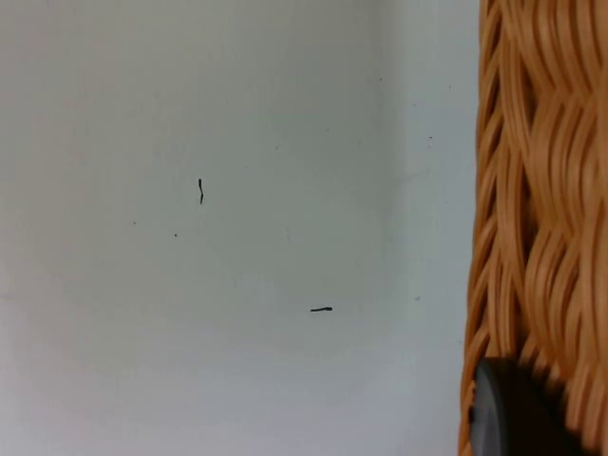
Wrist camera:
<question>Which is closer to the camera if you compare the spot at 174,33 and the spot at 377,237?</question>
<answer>the spot at 174,33</answer>
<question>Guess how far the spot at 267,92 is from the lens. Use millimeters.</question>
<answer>324 mm</answer>
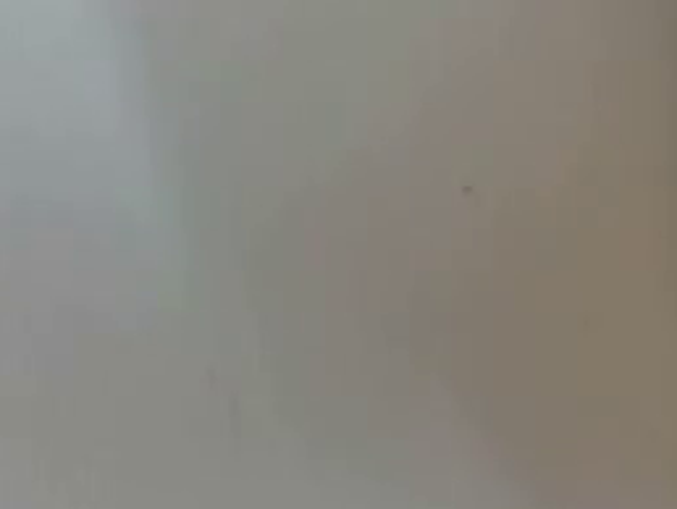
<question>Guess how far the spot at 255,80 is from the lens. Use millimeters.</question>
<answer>128 mm</answer>
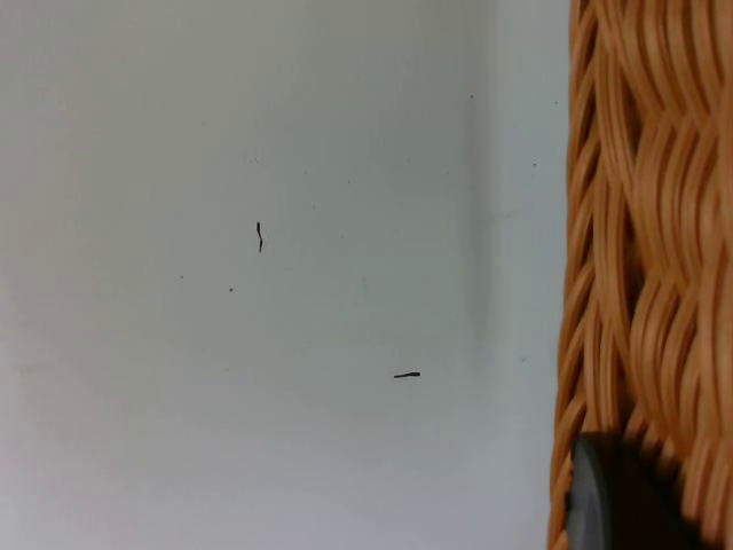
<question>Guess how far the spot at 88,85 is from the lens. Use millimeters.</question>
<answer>287 mm</answer>
